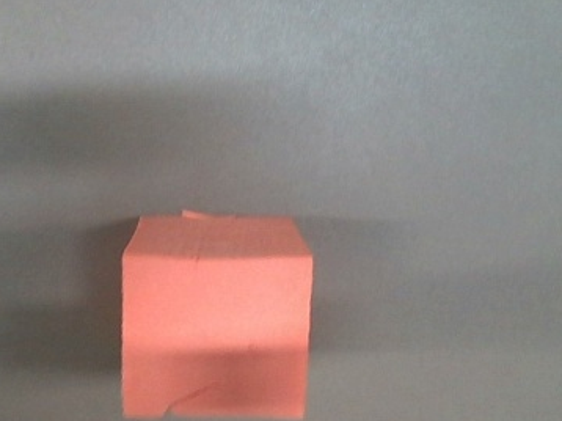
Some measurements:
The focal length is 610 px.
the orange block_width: 6 cm
